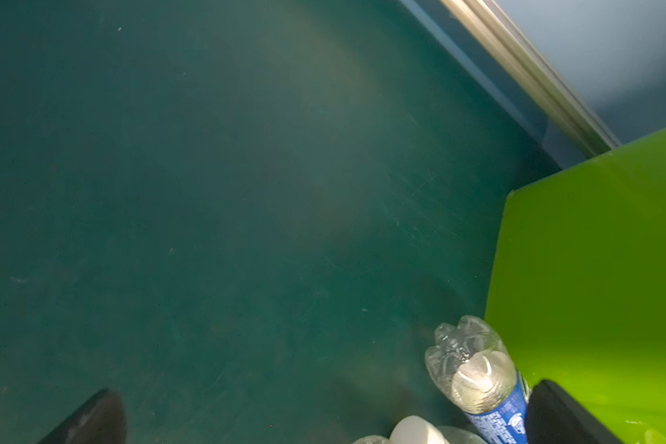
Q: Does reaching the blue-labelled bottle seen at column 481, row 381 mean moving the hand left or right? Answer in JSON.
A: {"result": "right"}
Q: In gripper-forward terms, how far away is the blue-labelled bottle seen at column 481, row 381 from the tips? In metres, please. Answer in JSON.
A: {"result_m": 0.137}
